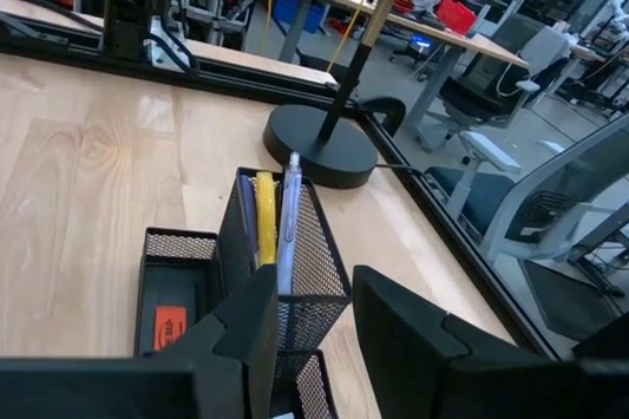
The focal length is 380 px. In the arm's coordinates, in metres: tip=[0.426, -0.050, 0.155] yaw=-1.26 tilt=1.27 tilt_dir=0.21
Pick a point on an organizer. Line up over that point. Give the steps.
Organizer: at (312, 308)
Going straight down, the gripper lands: below the image
Gap right in the image ≈ 0.030 m
Gap up in the image ≈ 0.047 m
Image right, in the arm's axes = (cos(yaw), sin(yaw)) = (cos(-1.26), sin(-1.26)) = (0.306, -0.952)
Image up, in the arm's axes = (-sin(yaw), cos(yaw)) = (0.952, 0.306)
Move = gap right × image right + gap up × image up = 0.030 × (0.306, -0.952) + 0.047 × (0.952, 0.306) = (0.054, -0.014) m
New position = tip + move = (0.426, -0.050) + (0.054, -0.014) = (0.480, -0.064) m
Length of the move = √(0.054² + (-0.014)²) = 0.056 m
Already lined up (within 0.02 m)? 0.056 ≥ 0.02, so no
